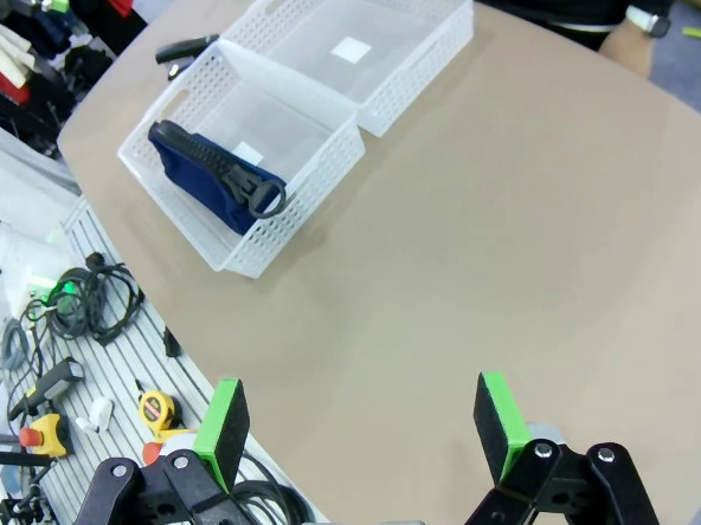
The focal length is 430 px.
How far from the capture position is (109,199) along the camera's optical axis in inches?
24.29

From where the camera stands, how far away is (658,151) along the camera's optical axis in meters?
0.37

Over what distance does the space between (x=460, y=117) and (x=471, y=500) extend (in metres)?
0.40

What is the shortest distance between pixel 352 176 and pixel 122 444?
0.59 metres

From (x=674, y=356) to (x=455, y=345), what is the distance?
0.702ft

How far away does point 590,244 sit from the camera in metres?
0.37

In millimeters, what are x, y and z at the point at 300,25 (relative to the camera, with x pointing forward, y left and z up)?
(594, 78, 367)

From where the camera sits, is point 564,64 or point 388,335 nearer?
point 388,335

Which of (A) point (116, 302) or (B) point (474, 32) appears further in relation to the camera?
(A) point (116, 302)

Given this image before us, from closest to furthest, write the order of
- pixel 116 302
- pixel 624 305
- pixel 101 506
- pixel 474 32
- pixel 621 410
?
pixel 101 506 < pixel 621 410 < pixel 624 305 < pixel 474 32 < pixel 116 302

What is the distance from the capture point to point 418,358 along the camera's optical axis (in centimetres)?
39.0

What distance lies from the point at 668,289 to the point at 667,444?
0.477 feet

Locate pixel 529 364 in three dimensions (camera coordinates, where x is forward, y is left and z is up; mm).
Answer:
(355, -160, -92)

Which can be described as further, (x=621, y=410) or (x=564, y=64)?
(x=564, y=64)

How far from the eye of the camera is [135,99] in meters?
0.69

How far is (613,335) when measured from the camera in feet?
1.10

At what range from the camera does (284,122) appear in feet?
1.75

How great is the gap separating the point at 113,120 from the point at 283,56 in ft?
1.20

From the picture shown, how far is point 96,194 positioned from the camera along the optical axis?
25.03 inches

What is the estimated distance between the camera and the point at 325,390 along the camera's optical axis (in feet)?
1.34

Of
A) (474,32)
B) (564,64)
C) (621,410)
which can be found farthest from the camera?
(474,32)

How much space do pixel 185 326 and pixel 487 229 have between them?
1.179 feet

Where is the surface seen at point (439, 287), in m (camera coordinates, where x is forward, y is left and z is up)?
(0.405, -0.085, -0.024)
